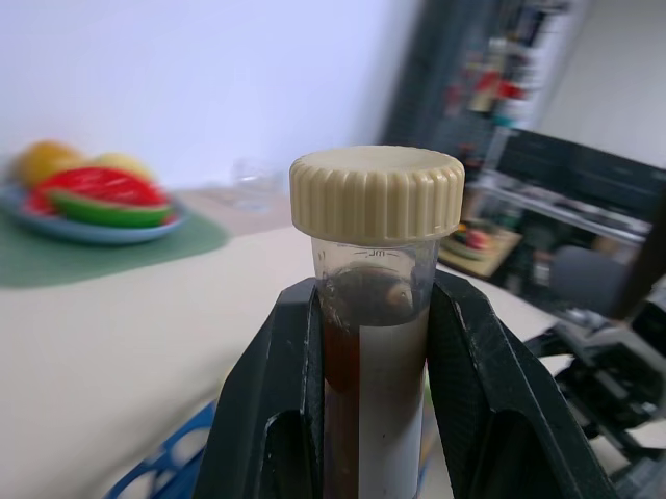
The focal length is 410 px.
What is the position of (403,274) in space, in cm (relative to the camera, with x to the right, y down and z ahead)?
(1.3, 0.4, 7.5)

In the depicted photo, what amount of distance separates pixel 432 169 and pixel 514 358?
0.110 feet

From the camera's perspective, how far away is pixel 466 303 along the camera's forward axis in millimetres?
77

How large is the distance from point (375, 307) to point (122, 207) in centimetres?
46.8

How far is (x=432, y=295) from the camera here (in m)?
0.09

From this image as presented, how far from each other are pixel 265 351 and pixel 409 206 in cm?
3.4

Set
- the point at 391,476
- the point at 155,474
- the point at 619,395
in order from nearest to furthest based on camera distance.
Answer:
the point at 391,476 → the point at 155,474 → the point at 619,395

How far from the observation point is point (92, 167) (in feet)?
1.63

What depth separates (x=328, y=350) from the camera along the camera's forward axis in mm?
85

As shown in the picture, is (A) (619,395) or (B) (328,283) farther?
(A) (619,395)

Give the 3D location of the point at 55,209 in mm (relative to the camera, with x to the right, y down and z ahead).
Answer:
(-311, -48, 453)

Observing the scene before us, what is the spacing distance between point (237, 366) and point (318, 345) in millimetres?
18

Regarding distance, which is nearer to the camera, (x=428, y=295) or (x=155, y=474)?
(x=428, y=295)

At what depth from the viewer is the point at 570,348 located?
273mm

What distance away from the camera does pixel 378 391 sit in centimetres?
8.3

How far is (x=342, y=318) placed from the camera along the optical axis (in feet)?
0.26

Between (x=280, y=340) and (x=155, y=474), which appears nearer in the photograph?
(x=280, y=340)

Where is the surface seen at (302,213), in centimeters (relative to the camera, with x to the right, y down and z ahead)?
(-0.6, -0.7, 7.5)

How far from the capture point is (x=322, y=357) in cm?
8.2

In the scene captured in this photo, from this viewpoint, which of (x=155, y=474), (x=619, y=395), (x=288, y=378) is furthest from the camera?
(x=619, y=395)

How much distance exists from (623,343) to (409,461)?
23.0 centimetres

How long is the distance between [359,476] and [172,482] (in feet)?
0.46

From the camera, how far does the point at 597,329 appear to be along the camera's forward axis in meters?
0.28
